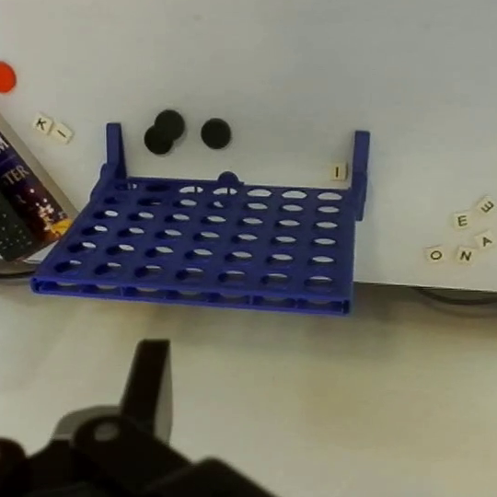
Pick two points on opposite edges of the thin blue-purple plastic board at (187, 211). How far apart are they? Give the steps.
Physical size ≈ 25.9 cm
Edges: (87, 204), (356, 224)
Size in the image = √((356 − 87)² + (224 − 204)²) = 270 px
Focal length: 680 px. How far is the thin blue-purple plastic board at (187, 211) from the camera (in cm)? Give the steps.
Depth = focal length × physical size ÷ size in the image = 680 × 25.9 ÷ 270 = 65.2 cm
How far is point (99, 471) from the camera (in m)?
0.106
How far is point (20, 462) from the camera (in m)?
0.108
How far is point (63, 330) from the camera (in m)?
0.794
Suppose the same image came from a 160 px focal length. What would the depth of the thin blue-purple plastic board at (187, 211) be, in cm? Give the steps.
Depth = focal length × physical size ÷ size in the image = 160 × 25.9 ÷ 270 = 15.3 cm
